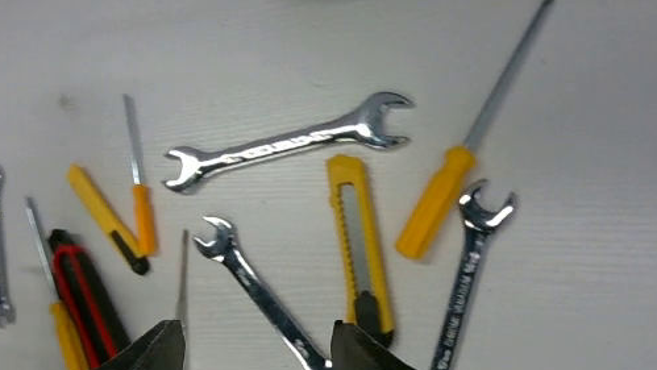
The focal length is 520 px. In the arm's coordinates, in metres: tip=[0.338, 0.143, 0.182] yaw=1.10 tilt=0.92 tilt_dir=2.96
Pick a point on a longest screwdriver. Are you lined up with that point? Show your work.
Longest screwdriver: pixel (444, 196)
Where the gripper would land if lowered vertically: (361, 296)
Offset right in the picture ≈ 0.048 m
Offset up in the picture ≈ 0.057 m
Picture right, in the arm's axes = (cos(yaw), sin(yaw)) = (cos(1.10), sin(1.10)) = (0.454, 0.891)
Picture up, in the arm's axes = (-sin(yaw), cos(yaw)) = (-0.891, 0.454)
Move = offset right · picture right + offset up · picture up = 0.048 · (0.454, 0.891) + 0.057 · (-0.891, 0.454) = (-0.029, 0.069) m
Goal = tip + move = (0.338, 0.143) + (-0.029, 0.069) = (0.309, 0.212) m
Length of the move = √((-0.029)² + 0.069²) = 0.075 m
Lined up (within 0.02 m)? 0.075 ≥ 0.02, so no
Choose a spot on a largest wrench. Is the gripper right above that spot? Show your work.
Largest wrench: pixel (286, 144)
Where the gripper would land if lowered vertically: (361, 296)
Offset right in the picture ≈ -0.049 m
Offset up in the picture ≈ 0.098 m
Picture right, in the arm's axes = (cos(yaw), sin(yaw)) = (cos(1.10), sin(1.10)) = (0.454, 0.891)
Picture up, in the arm's axes = (-sin(yaw), cos(yaw)) = (-0.891, 0.454)
Move = offset right · picture right + offset up · picture up = -0.049 · (0.454, 0.891) + 0.098 · (-0.891, 0.454) = (-0.110, 0.001) m
Goal = tip + move = (0.338, 0.143) + (-0.110, 0.001) = (0.228, 0.144) m
Length of the move = √((-0.110)² + 0.001²) = 0.110 m
Lined up (within 0.02 m)? 0.110 ≥ 0.02, so no
